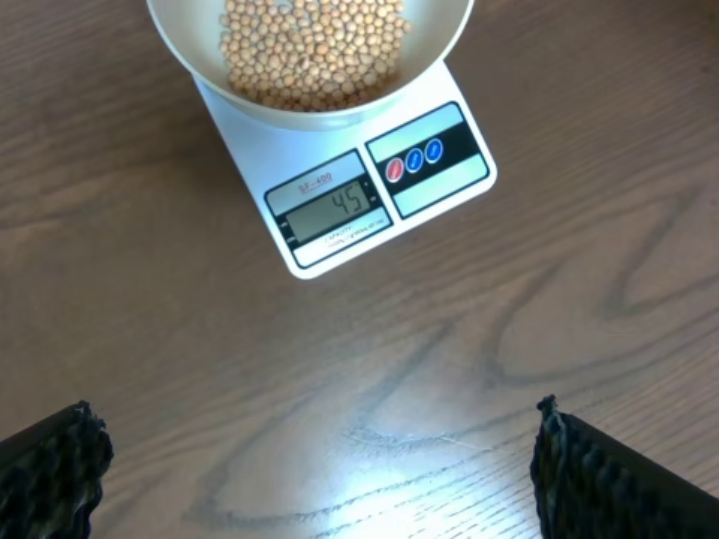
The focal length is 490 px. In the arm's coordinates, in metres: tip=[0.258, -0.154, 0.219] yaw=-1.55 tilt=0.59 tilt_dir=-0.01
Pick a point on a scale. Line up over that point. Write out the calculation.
Scale: at (382, 180)
Going straight down, the gripper lands at: (316, 366)
Error right in the picture ≈ 0.040 m
Error up in the picture ≈ 0.119 m
Picture right, in the arm's axes = (cos(yaw), sin(yaw)) = (cos(-1.55), sin(-1.55)) = (0.021, -1.000)
Picture up, in the arm's axes = (-sin(yaw), cos(yaw)) = (1.000, 0.021)
Move = error right × picture right + error up × picture up = 0.040 × (0.021, -1.000) + 0.119 × (1.000, 0.021) = (0.120, -0.038) m
New position = tip + move = (0.258, -0.154) + (0.120, -0.038) = (0.378, -0.192) m
Length of the move = √(0.120² + (-0.038)²) = 0.126 m
Lined up before moving (within 0.02 m)? 0.126 ≥ 0.02, so no
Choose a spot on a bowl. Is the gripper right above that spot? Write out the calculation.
Bowl: at (435, 47)
Going straight down, the gripper lands at: (316, 366)
Error right in the picture ≈ 0.059 m
Error up in the picture ≈ 0.169 m
Picture right, in the arm's axes = (cos(yaw), sin(yaw)) = (cos(-1.55), sin(-1.55)) = (0.021, -1.000)
Picture up, in the arm's axes = (-sin(yaw), cos(yaw)) = (1.000, 0.021)
Move = error right × picture right + error up × picture up = 0.059 × (0.021, -1.000) + 0.169 × (1.000, 0.021) = (0.170, -0.055) m
New position = tip + move = (0.258, -0.154) + (0.170, -0.055) = (0.428, -0.209) m
Length of the move = √(0.170² + (-0.055)²) = 0.179 m
Lined up (within 0.02 m)? 0.179 ≥ 0.02, so no
